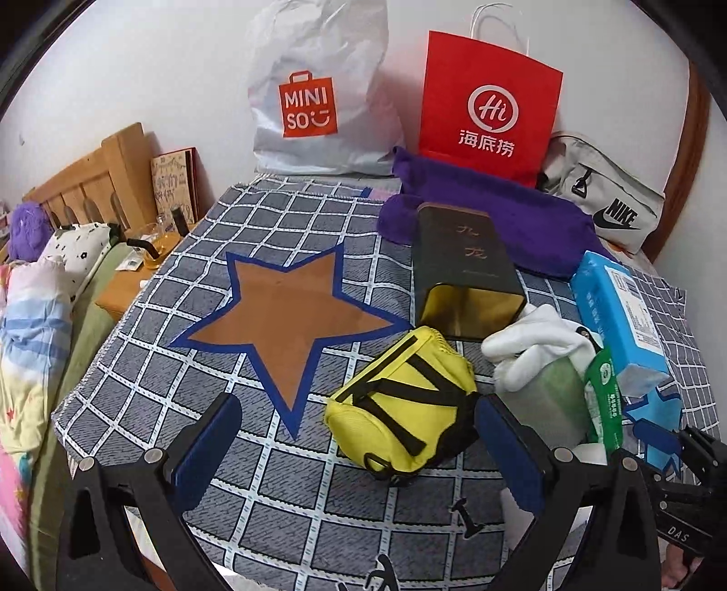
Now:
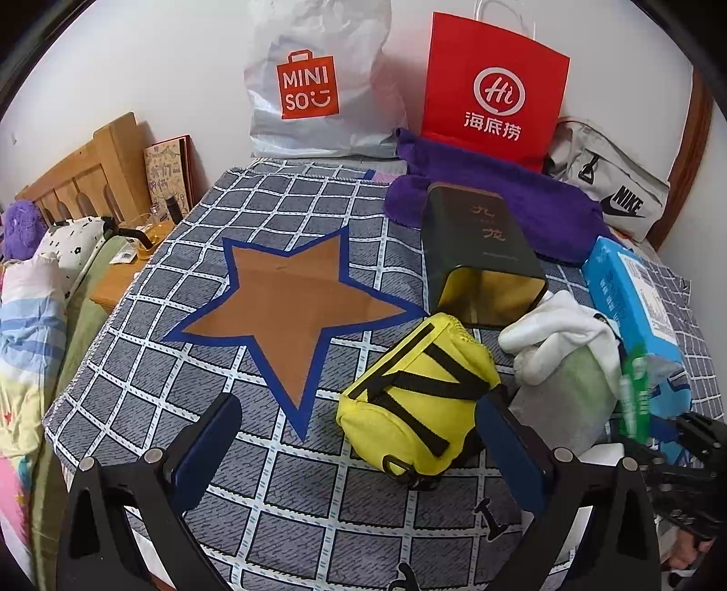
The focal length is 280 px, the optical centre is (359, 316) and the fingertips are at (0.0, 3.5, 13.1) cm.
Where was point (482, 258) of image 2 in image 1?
[462, 276]
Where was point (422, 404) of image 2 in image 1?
[402, 408]
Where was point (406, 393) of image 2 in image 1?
[388, 399]
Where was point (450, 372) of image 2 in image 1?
[430, 380]
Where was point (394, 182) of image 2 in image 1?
[388, 201]
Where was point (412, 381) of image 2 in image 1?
[394, 387]
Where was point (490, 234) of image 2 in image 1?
[471, 253]
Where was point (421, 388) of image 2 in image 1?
[402, 394]
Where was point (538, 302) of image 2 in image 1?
[518, 315]
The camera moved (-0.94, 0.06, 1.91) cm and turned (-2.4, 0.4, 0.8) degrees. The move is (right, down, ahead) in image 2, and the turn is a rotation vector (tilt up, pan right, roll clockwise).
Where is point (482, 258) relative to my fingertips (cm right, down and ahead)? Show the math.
Same point in image 1: (462, 276)
Lens distortion: too large to triangulate
Depth ≈ 16.6 cm
Right of the camera ≈ 8.0 cm
Down from the camera ≈ -3.7 cm
From the fingertips = (right, down, depth) − fingertips = (8.0, -3.7, 16.6) − (0.0, 3.5, 13.1) = (8.0, -7.2, 3.5) cm
Between the fingers? no
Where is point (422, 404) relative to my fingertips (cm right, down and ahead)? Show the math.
Same point in image 1: (402, 408)
Lens distortion: small
Corrected for the turn = (402, 408) rotated by (2.4, -0.4, -0.8) degrees = (401, 395)
Shift in x = 401 − 422 = -21 px
Pixels from centre = 401 − 359 = 42 px
Depth = (focal length × move right − pixels from centre × move ahead) ÷ shift = (280 × (-0.94) − 42 × 1.91) ÷ (-21) = (-263.2 − 80.22) ÷ (-21) = -343.42 ÷ (-21) = 16.4 cm
Right of the camera ≈ 3.9 cm
Down from the camera ≈ 5.4 cm
From the fingertips = (right, down, depth) − fingertips = (3.9, 5.4, 16.4) − (0.0, 3.5, 13.1) = (3.9, 1.9, 3.3) cm
Between the fingers? no
